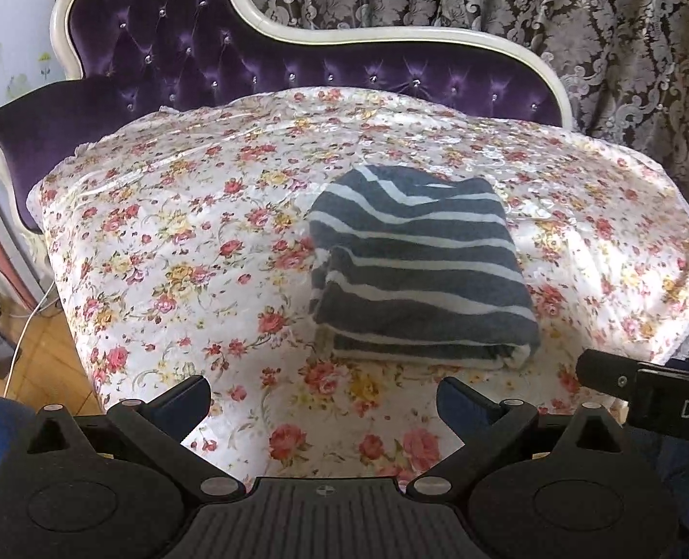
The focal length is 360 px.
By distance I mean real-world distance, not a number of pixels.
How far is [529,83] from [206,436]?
912mm

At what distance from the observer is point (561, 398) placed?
0.229 metres

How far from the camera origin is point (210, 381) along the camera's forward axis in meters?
0.248

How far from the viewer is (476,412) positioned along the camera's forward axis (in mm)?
103

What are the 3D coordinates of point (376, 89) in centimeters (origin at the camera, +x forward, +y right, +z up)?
(74.8, 7.8, 43.9)

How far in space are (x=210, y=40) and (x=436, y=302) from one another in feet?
2.765

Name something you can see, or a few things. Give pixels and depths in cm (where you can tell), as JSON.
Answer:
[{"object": "floral cover", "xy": [193, 245], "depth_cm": 37.0}, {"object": "purple tufted chaise", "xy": [251, 56], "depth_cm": 73.4}, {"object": "white cable", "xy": [23, 332]}]

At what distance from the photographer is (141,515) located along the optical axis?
1.74 inches

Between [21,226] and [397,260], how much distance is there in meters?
0.769

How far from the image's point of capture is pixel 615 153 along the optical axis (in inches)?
24.55

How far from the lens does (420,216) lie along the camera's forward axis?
32.9 centimetres

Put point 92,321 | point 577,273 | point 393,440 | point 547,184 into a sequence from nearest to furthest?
point 393,440 → point 92,321 → point 577,273 → point 547,184

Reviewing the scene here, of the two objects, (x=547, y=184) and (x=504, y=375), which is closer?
(x=504, y=375)

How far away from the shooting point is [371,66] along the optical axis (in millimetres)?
726

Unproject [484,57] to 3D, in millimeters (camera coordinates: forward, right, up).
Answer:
(672, 328, 515)

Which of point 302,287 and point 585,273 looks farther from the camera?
point 585,273

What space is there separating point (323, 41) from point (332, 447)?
2.777ft

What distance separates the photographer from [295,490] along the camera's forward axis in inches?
2.29
